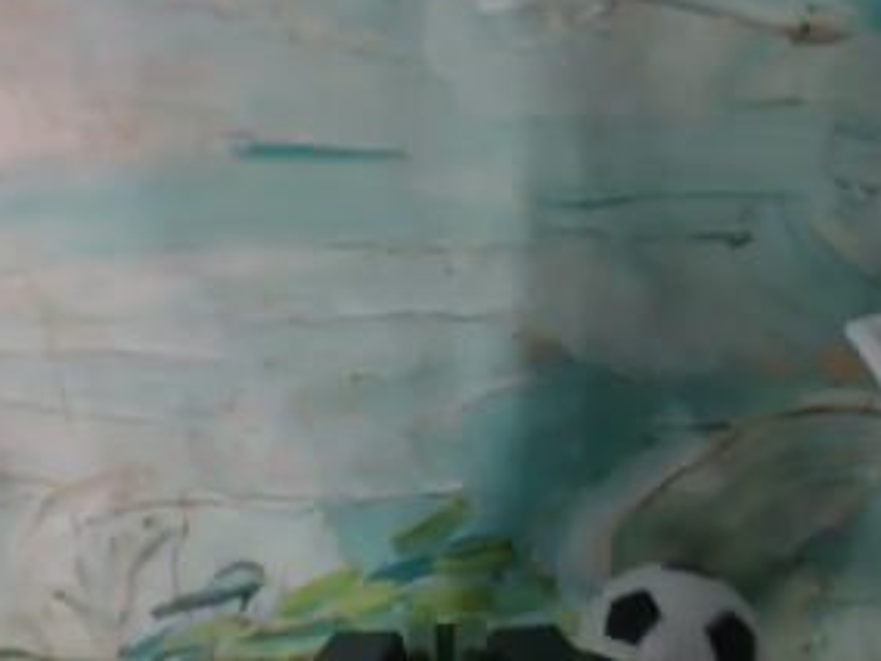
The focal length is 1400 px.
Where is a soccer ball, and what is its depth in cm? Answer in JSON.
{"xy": [671, 622], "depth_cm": 24.0}
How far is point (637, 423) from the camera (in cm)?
25.0
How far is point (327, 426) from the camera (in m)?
0.248
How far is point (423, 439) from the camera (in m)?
0.250
